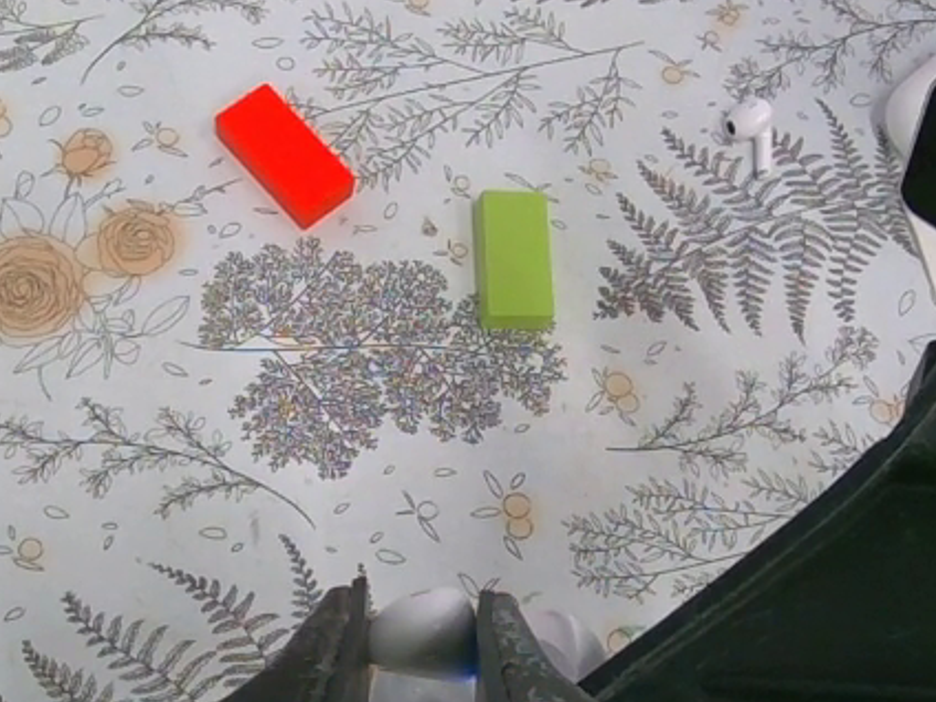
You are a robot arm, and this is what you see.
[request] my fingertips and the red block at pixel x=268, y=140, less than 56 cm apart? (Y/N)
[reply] Y.
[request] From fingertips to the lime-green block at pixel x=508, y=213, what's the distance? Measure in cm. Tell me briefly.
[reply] 23.5 cm, roughly.
